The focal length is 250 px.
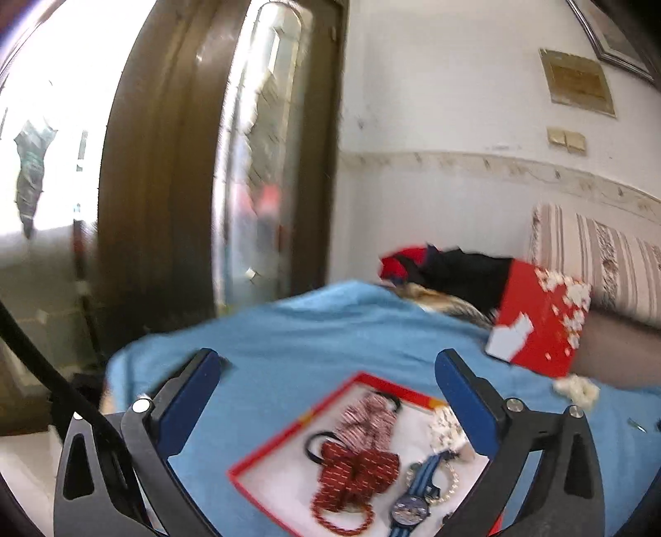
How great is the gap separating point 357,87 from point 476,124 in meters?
0.674

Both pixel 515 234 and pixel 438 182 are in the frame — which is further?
pixel 438 182

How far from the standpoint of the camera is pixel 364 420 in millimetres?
264

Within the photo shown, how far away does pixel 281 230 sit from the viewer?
1021mm

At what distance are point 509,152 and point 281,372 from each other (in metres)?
1.026

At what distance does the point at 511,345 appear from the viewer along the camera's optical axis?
45.1 centimetres

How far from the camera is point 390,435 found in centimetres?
25.6

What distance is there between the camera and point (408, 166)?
0.991 metres

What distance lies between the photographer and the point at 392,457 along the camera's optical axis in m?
0.210

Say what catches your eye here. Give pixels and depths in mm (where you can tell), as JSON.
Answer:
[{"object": "plaid scrunchie", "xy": [368, 421], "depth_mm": 268}, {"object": "blue-strap watch", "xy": [411, 506]}, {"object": "dark red dotted scrunchie", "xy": [360, 471], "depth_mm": 194}]

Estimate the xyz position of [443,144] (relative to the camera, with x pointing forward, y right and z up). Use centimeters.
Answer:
(86.7, 47.5, 54.3)

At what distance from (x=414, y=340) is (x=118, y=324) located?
85.5cm

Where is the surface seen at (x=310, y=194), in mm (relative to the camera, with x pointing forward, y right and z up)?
(1080, -80, 364)

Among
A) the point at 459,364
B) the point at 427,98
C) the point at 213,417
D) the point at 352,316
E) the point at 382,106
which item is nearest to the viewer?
the point at 459,364

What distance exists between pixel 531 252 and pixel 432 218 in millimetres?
490

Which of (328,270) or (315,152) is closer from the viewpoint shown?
(315,152)

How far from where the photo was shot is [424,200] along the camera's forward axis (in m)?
0.968

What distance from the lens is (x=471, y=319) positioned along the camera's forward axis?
607 millimetres
